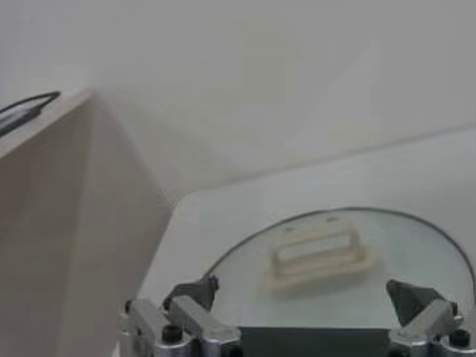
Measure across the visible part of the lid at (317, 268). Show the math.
Actual size ≈ 27.2 cm
Edges: (212, 268), (471, 268)
Size in the image = 471 − 212 = 259 px
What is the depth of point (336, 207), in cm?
55.3
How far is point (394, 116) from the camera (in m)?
0.66
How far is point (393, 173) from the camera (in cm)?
59.4
